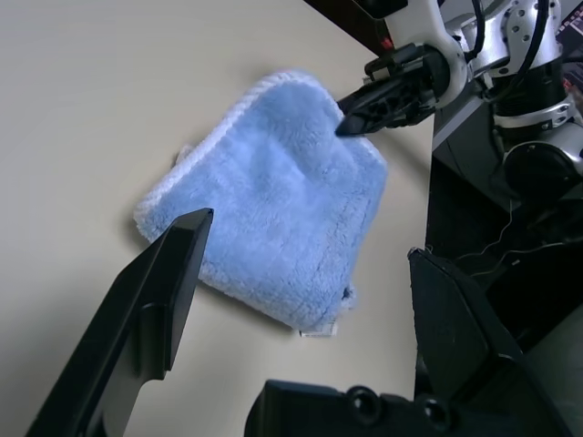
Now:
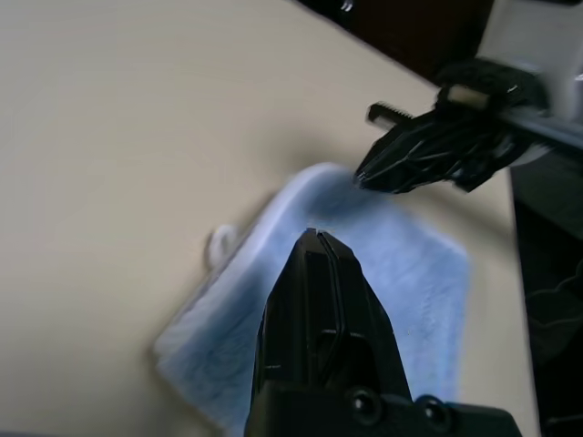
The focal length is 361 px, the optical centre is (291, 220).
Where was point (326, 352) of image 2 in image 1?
on the gripper
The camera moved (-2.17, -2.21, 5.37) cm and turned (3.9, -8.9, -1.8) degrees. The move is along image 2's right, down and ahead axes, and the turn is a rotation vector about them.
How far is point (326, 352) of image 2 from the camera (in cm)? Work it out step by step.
Same point in image 1: it moves with the camera, so can't triangulate
Estimated depth: about 8.0 cm
